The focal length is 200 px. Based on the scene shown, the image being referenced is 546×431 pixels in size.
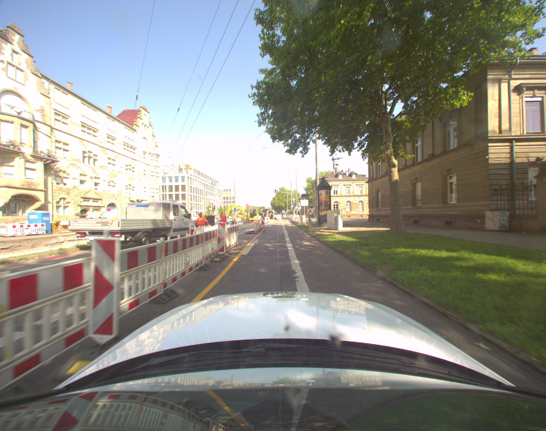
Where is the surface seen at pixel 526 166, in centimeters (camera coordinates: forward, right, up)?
(1181, 1445, 275)

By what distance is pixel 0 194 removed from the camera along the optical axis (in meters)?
20.1

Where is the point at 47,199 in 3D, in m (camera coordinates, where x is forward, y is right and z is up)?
(24.48, -27.48, 1.78)

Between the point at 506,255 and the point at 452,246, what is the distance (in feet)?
5.47

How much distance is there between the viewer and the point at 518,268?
14.8ft

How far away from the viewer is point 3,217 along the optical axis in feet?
67.3

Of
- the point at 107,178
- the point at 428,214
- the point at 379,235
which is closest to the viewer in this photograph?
the point at 379,235

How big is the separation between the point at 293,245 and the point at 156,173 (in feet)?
152

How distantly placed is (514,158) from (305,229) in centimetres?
1428

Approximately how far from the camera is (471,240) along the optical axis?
8.51 m

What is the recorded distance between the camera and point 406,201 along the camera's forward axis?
64.8 ft

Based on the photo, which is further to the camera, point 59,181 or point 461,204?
point 59,181

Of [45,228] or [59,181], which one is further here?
[59,181]

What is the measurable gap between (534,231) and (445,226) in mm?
5147

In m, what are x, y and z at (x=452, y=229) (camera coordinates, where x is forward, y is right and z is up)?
(13.24, 11.37, -1.00)

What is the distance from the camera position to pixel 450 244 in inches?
304

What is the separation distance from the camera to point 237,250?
29.0 feet

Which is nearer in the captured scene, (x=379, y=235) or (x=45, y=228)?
(x=379, y=235)

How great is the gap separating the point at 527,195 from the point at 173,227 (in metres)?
20.3

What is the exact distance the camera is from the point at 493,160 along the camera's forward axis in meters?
11.9

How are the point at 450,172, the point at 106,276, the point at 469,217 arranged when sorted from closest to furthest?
the point at 106,276 < the point at 469,217 < the point at 450,172

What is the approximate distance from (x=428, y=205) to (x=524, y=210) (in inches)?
210

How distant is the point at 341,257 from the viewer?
7481mm
